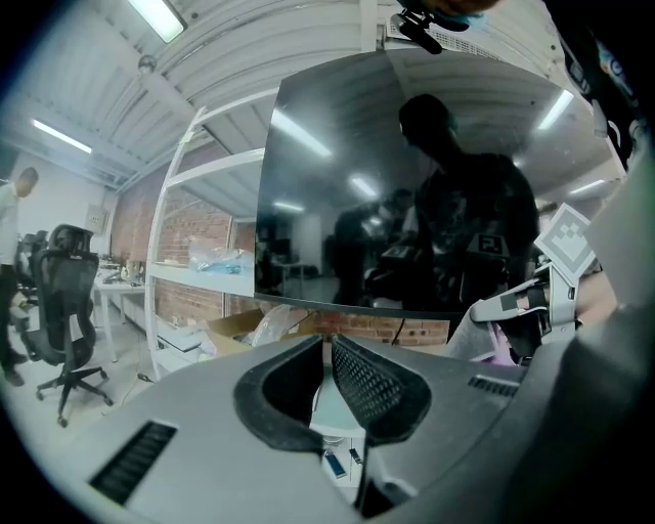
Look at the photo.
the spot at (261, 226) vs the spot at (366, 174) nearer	The spot at (366, 174).
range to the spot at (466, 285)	19.8 cm.
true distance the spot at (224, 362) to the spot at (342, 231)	25.2 cm.
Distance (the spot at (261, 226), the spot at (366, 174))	25.8 cm.
